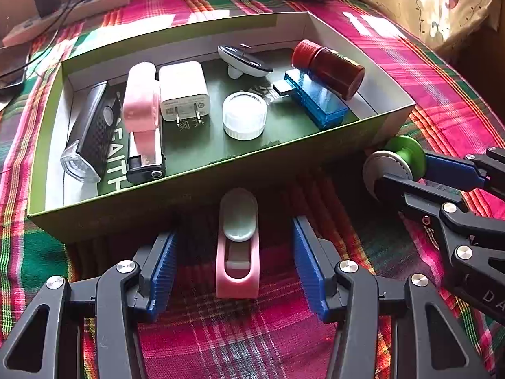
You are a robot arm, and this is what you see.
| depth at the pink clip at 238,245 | 10 cm |
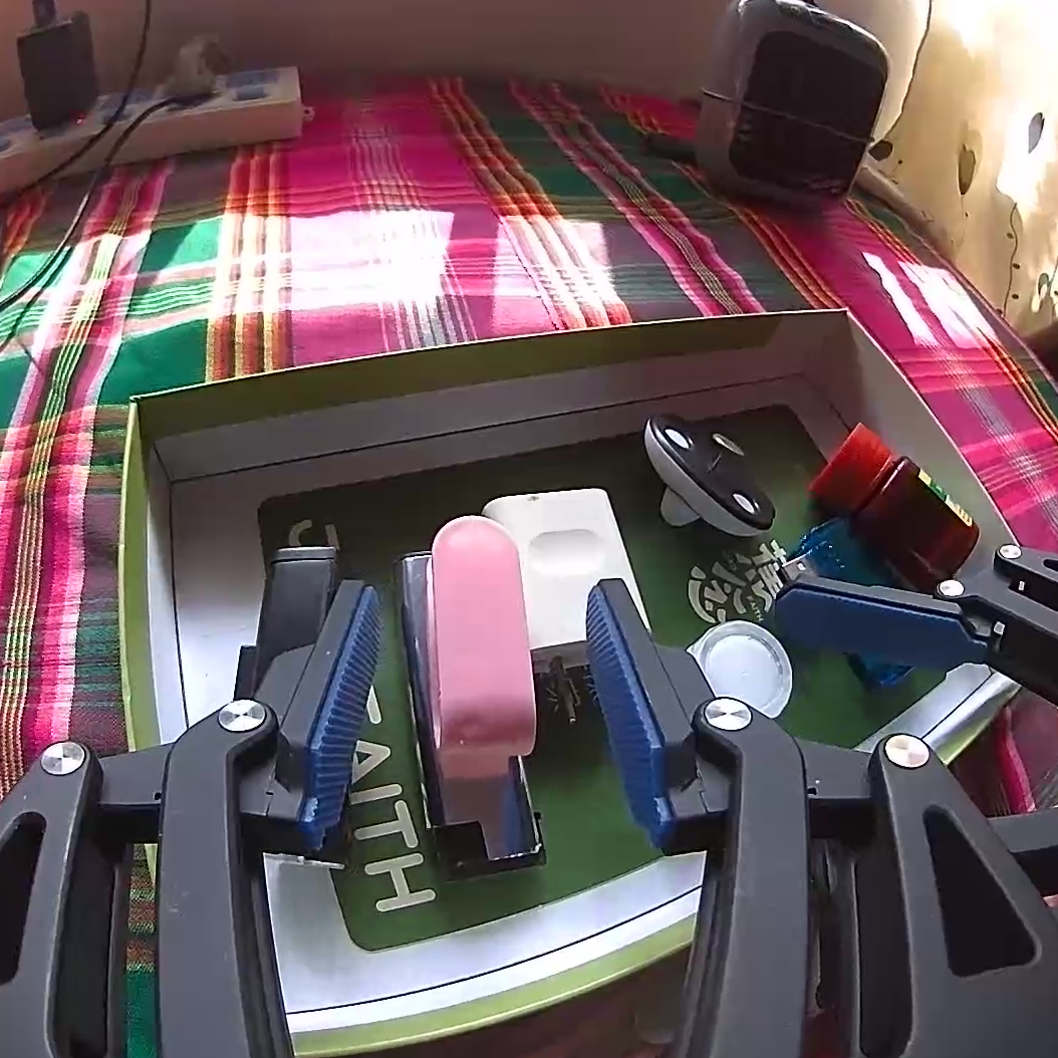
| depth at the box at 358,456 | 17 cm |
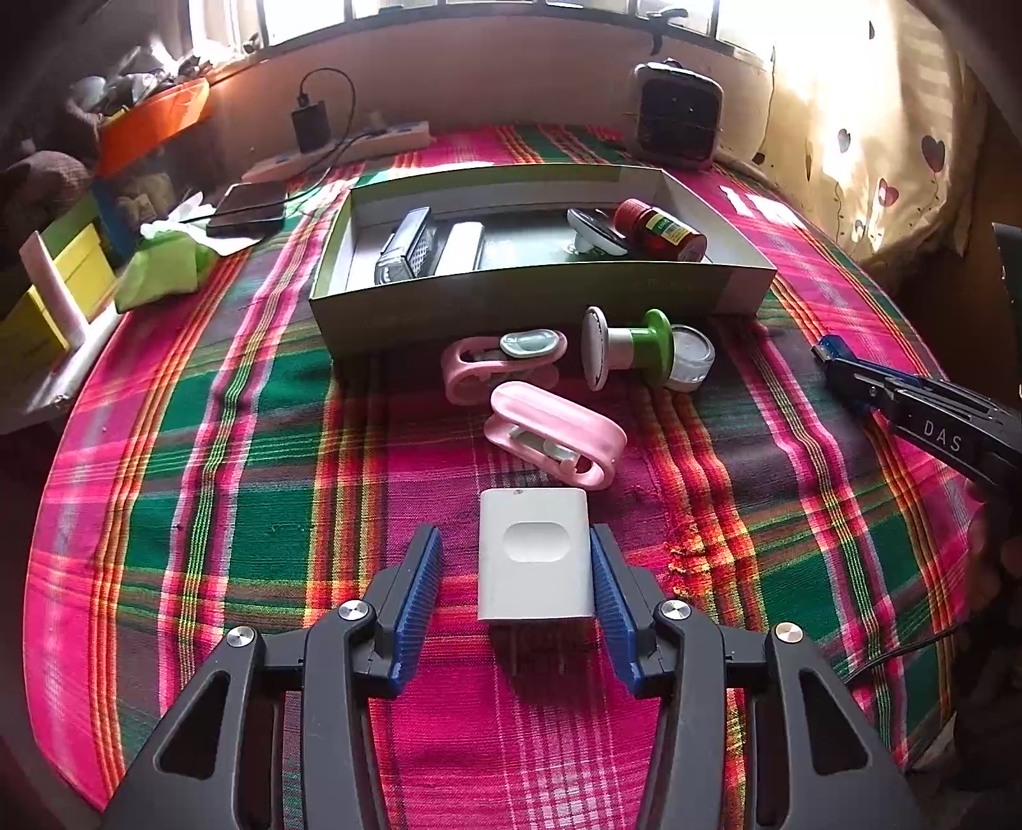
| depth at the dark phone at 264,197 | 29 cm |
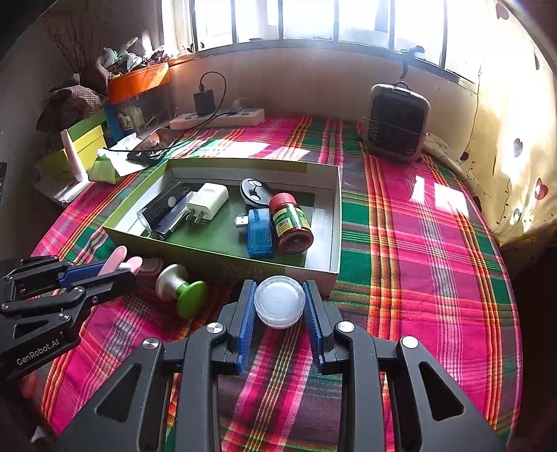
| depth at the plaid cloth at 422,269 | 18 cm |
